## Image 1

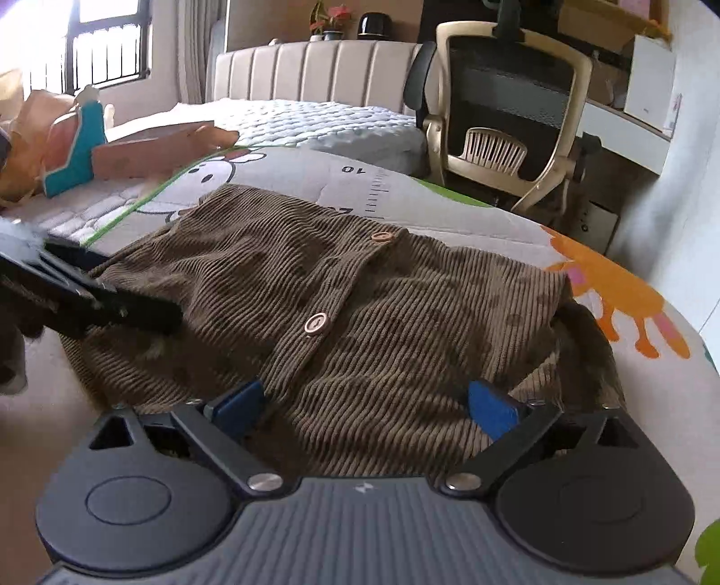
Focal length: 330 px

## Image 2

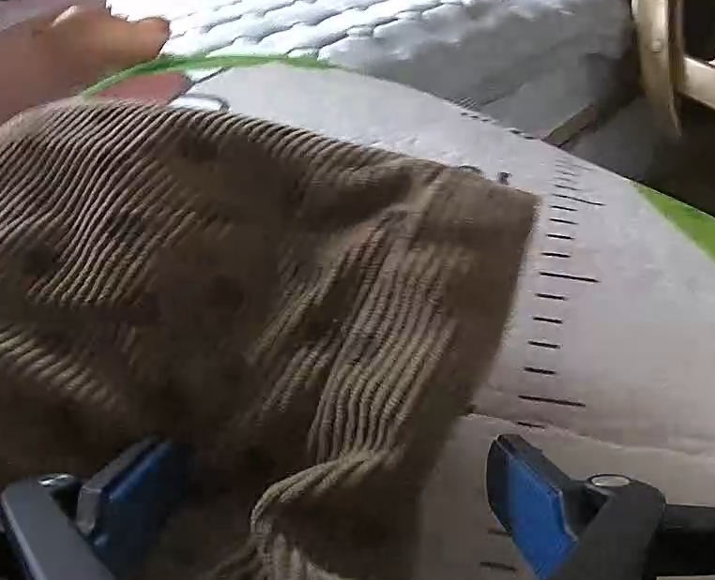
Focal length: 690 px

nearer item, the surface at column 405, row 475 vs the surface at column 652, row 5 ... surface at column 405, row 475
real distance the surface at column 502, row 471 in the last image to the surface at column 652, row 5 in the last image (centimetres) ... 94.0
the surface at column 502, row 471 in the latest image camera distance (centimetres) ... 11.8
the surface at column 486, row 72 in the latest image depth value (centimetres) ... 62.7
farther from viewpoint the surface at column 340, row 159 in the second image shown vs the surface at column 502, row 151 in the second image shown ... surface at column 502, row 151 in the second image shown
